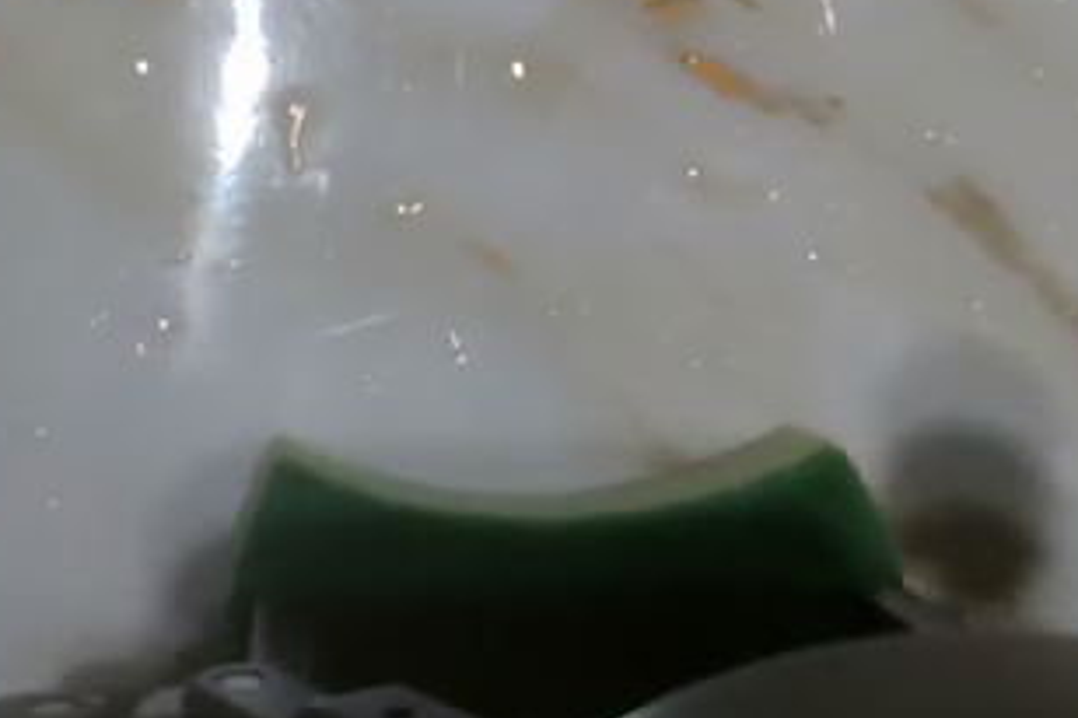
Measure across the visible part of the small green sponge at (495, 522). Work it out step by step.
True size: about 8.3 cm
Opposite edges: (234, 541), (870, 495)
Size in pixels = sqrt((870 - 234)^2 + (541 - 495)^2) = 638 px
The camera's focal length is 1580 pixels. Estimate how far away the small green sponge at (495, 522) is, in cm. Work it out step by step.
Distance from the camera = focal length * true size / size in pixels = 1580 * 8.3 / 638 = 20.6 cm
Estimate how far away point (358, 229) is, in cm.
25.4
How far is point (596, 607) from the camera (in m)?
0.202
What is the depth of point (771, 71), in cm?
25.6
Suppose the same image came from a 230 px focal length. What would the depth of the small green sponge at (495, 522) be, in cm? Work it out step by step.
Distance from the camera = focal length * true size / size in pixels = 230 * 8.3 / 638 = 3.0 cm
